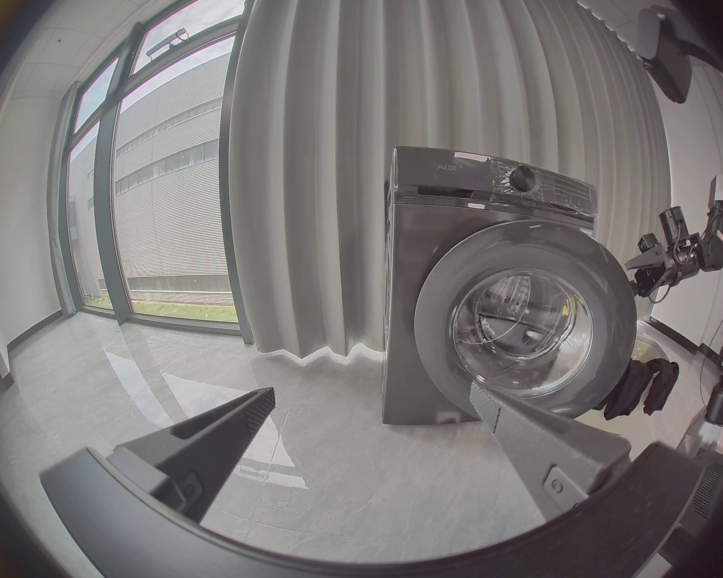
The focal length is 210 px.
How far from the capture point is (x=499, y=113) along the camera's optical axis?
0.64 metres

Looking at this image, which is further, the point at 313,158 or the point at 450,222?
the point at 313,158

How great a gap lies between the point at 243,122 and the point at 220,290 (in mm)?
1011

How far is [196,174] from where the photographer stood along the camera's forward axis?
3.119 ft

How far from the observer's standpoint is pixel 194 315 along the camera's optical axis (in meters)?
1.31

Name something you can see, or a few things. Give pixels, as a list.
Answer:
- window (168,180)

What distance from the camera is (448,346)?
48.9cm

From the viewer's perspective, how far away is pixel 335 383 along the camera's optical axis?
87.5 cm

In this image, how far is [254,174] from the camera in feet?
2.46

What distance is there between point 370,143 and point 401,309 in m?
0.66

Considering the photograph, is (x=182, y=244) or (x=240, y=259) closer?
(x=240, y=259)

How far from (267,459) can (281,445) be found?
0.07 metres

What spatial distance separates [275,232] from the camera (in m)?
0.82

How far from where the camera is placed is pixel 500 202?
382 mm

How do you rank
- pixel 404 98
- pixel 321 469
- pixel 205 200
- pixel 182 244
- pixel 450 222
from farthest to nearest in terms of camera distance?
1. pixel 182 244
2. pixel 205 200
3. pixel 404 98
4. pixel 321 469
5. pixel 450 222

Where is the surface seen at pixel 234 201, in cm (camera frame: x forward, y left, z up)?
(75.7, 53.7, 36.7)

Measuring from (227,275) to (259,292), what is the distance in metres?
0.46

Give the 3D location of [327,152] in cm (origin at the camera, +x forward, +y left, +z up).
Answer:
(70.8, 13.4, 53.0)
